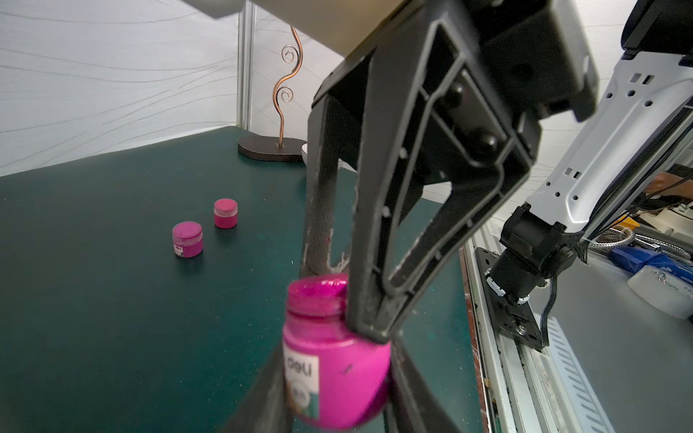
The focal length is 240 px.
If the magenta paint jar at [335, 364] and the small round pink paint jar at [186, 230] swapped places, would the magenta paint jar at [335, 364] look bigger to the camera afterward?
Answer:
No
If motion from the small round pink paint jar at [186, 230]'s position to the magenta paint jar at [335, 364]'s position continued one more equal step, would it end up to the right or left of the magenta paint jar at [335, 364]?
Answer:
Right
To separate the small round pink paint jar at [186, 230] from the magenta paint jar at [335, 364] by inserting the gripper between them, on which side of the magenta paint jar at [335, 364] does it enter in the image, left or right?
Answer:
Left
